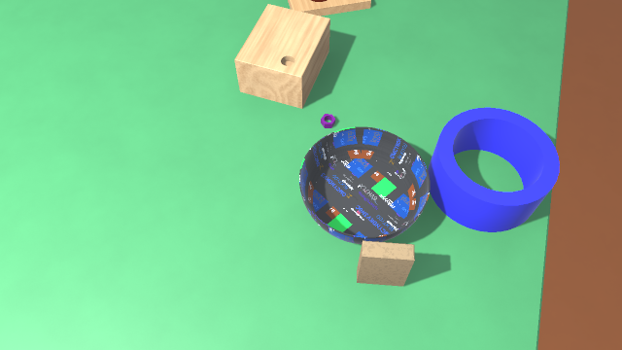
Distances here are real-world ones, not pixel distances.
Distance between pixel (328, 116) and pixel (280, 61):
0.071 metres
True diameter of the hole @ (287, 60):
0.014 metres
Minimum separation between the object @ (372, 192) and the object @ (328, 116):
0.035 metres
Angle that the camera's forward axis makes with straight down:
32°
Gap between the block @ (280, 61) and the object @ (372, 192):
0.065 metres
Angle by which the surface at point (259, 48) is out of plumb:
90°
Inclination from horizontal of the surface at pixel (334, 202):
0°
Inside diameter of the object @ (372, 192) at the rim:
0.109 metres
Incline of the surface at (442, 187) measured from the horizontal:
90°
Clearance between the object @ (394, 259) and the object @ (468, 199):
0.069 metres
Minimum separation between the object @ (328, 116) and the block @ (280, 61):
0.025 metres
